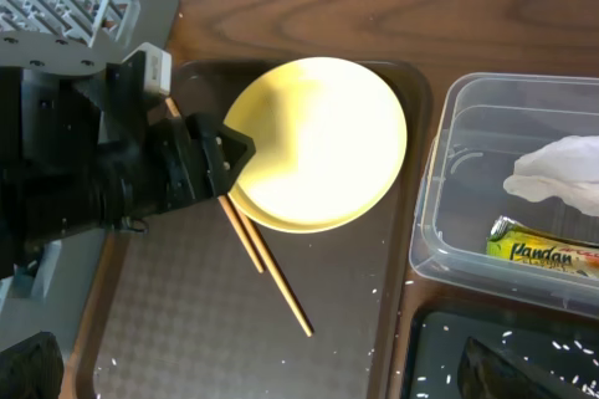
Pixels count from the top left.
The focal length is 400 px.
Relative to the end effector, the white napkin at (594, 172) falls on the right.
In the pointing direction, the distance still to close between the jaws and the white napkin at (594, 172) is 21.6 centimeters.
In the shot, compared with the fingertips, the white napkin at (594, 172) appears higher.
